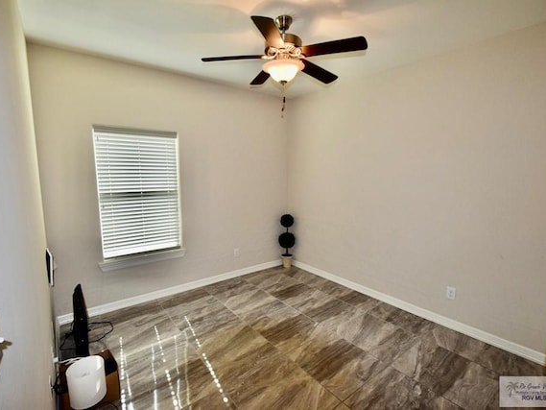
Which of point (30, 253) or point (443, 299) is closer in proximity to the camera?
point (30, 253)

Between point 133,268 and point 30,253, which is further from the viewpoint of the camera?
point 133,268

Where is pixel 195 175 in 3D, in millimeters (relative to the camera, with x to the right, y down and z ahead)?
(-1006, -382, 3448)

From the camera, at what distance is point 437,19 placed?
7.02 feet

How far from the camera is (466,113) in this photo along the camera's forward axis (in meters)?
2.57

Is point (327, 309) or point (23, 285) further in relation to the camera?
point (327, 309)

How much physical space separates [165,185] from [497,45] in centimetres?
351

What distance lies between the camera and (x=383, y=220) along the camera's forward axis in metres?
3.29

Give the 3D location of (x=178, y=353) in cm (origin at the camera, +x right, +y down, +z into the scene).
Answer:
(-84, 130, 235)

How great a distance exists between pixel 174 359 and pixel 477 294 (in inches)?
111

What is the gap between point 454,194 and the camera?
270 cm

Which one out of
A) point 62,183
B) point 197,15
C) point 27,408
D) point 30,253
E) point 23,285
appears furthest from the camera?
point 62,183

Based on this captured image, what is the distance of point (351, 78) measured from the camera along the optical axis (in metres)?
3.36

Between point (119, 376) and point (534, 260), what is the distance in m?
3.44

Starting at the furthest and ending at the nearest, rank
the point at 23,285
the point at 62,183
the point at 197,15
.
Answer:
1. the point at 62,183
2. the point at 197,15
3. the point at 23,285

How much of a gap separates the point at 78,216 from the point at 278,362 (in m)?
2.41

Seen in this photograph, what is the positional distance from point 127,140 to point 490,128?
3.54 meters

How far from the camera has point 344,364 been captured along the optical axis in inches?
88.6

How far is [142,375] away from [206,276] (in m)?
1.66

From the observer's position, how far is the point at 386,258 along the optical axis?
3.30 meters

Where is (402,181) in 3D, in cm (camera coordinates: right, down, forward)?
(144, -26, 308)

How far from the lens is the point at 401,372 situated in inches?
85.8

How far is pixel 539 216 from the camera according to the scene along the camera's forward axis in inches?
89.3
